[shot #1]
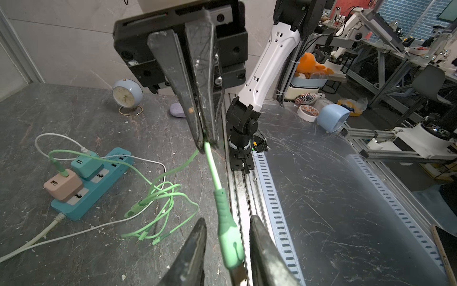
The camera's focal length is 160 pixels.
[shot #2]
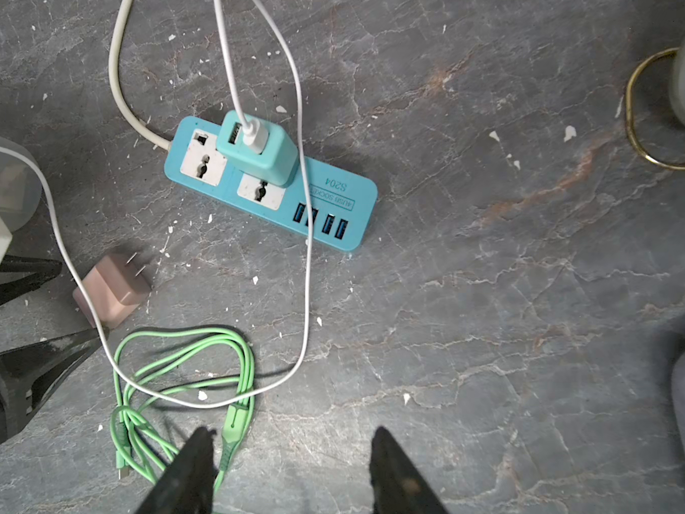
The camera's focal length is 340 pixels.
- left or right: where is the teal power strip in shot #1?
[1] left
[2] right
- 1
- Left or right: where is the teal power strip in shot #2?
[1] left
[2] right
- 1
